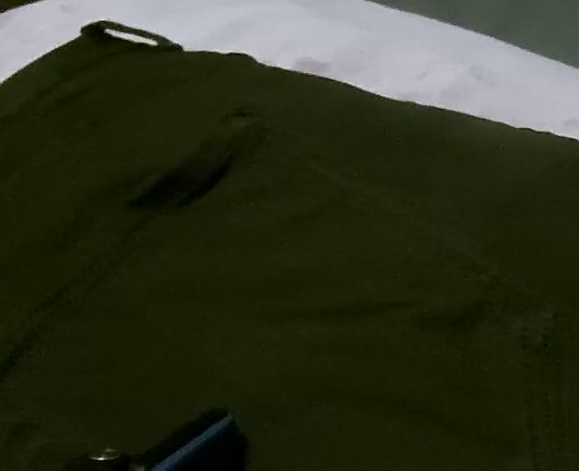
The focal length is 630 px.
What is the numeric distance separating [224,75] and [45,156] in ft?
0.313

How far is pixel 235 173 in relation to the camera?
9.28 inches

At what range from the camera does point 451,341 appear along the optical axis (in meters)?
0.170

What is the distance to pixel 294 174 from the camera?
0.232m

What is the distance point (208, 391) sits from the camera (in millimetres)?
164

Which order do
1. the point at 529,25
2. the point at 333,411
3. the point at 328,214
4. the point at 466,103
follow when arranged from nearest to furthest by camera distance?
the point at 333,411 < the point at 328,214 < the point at 466,103 < the point at 529,25

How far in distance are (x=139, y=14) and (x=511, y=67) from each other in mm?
301

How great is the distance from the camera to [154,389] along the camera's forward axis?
166 millimetres

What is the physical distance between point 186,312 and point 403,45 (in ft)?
1.014

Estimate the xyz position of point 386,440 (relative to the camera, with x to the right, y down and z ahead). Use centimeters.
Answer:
(2.3, 5.1, 14.9)

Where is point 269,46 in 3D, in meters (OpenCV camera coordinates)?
(-0.018, -0.132, 0.427)

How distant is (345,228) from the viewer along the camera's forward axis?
207mm

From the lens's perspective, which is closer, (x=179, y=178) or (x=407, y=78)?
(x=179, y=178)

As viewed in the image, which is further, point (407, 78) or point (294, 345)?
point (407, 78)

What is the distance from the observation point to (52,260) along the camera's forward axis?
20.6 centimetres

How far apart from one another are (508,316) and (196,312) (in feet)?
0.305

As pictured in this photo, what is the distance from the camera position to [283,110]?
26.6 cm

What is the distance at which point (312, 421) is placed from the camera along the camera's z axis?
15.5cm

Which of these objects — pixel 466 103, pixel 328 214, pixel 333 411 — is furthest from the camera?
pixel 466 103

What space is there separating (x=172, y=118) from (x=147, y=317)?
0.113 metres

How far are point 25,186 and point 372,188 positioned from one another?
0.140m

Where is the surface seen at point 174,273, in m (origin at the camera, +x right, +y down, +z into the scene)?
(-0.037, 0.012, 0.198)

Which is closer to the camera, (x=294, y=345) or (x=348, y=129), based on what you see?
(x=294, y=345)
